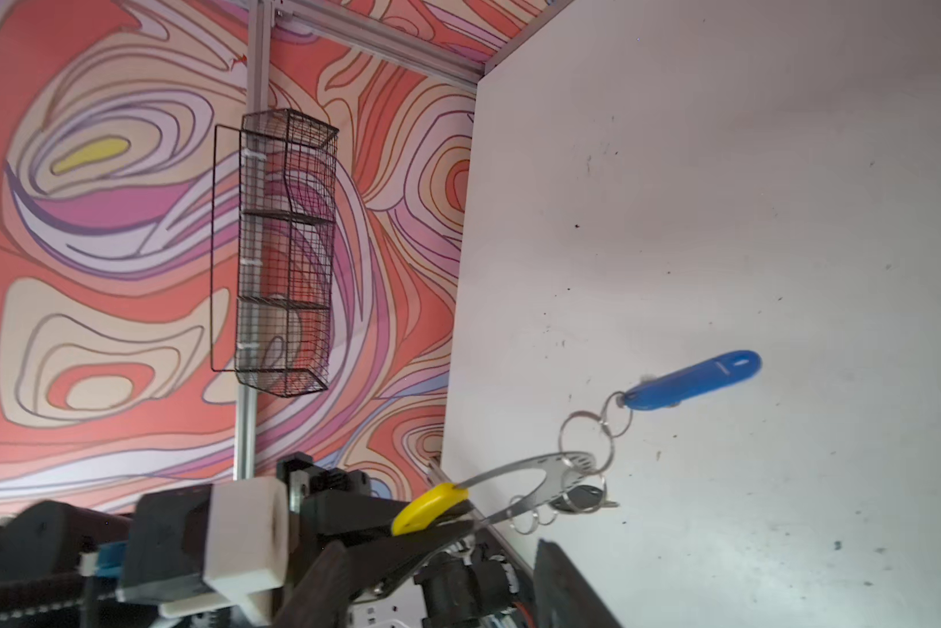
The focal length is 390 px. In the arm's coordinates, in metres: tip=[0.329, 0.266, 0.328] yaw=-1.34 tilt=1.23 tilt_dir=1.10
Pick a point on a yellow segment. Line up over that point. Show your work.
Yellow segment: pixel (445, 496)
Where the gripper would land: (916, 480)
Error right in the picture ≈ -0.067 m
Error up in the picture ≈ 0.001 m
Picture right, in the arm's axes = (cos(yaw), sin(yaw)) = (cos(-1.34), sin(-1.34)) = (0.229, -0.973)
Picture up, in the arm's axes = (-sin(yaw), cos(yaw)) = (0.973, 0.229)
Move = error right * picture right + error up * picture up = -0.067 * (0.229, -0.973) + 0.001 * (0.973, 0.229) = (-0.014, 0.065) m
Target = tip + move = (0.329, 0.266) + (-0.014, 0.065) = (0.315, 0.331) m
Distance to move = sqrt((-0.014)^2 + 0.065^2) = 0.066 m
Lined up to begin with (within 0.02 m)? 0.066 >= 0.02, so no
